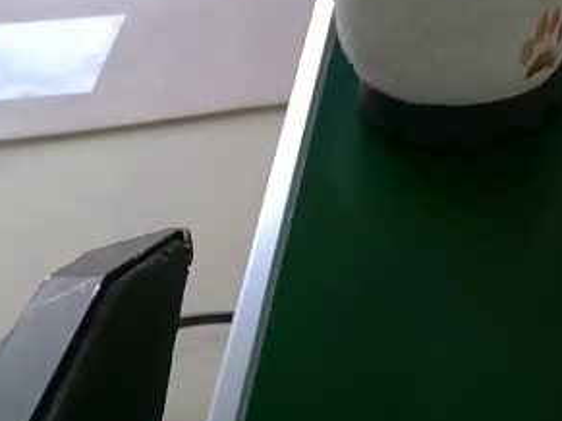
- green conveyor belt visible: Yes.
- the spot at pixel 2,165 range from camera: 28.9 cm.
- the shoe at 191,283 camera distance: Shoe not visible.
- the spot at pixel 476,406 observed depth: 12.8 cm.
